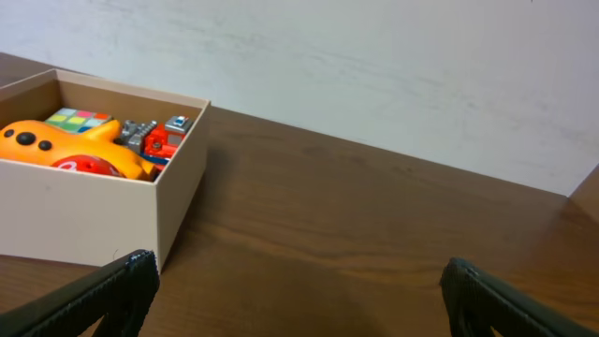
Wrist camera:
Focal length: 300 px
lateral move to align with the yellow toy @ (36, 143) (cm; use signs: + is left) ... 23.5
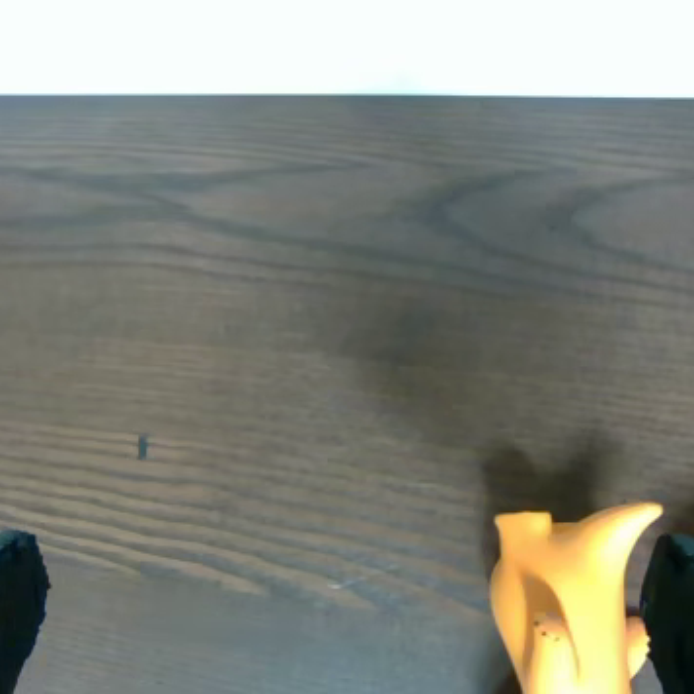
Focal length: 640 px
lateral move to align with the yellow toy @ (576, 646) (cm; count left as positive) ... -10.0
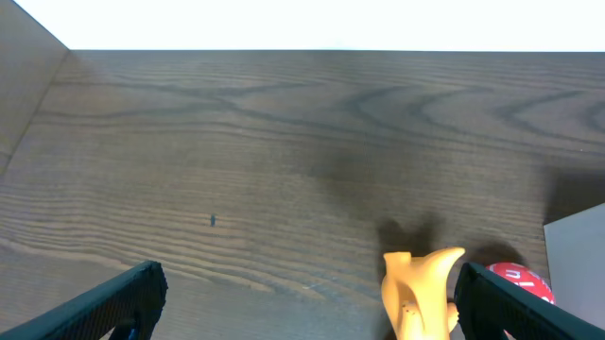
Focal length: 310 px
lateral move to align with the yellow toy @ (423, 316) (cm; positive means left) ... -10.0
